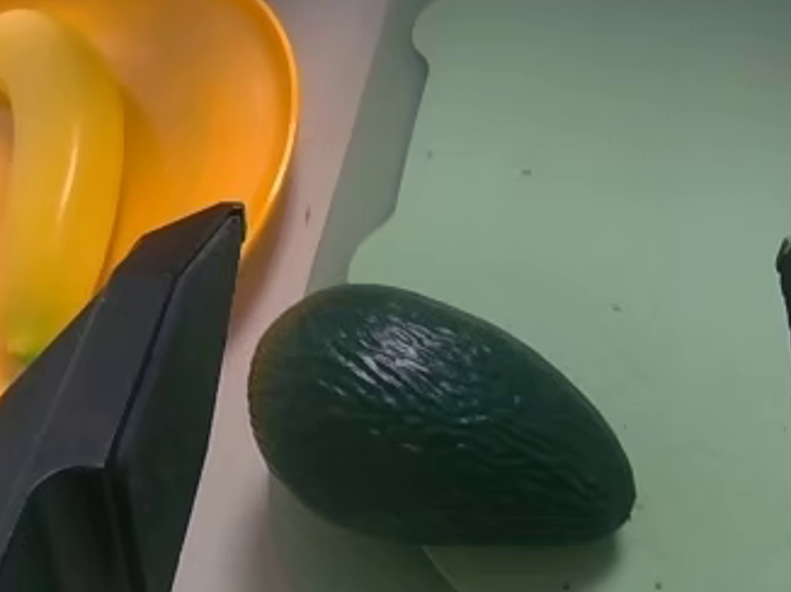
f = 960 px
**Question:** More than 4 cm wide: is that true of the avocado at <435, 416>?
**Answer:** yes

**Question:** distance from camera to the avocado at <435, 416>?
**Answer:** 20.0 cm

